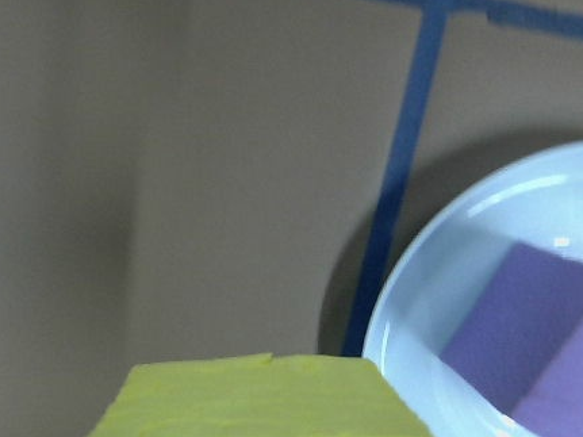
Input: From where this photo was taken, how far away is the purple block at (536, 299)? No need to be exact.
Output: 242 mm.
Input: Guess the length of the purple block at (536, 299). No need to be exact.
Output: It's about 60 mm long.
